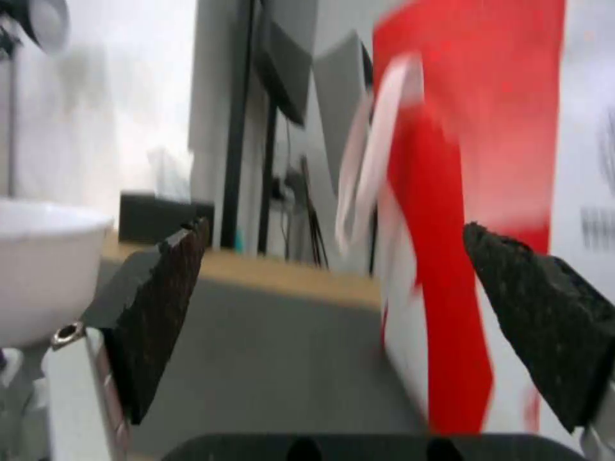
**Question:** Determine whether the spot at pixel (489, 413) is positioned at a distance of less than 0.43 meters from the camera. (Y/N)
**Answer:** Y

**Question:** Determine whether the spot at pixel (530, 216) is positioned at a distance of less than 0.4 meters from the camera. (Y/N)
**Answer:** Y

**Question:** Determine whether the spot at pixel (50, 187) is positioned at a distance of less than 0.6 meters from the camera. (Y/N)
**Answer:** N

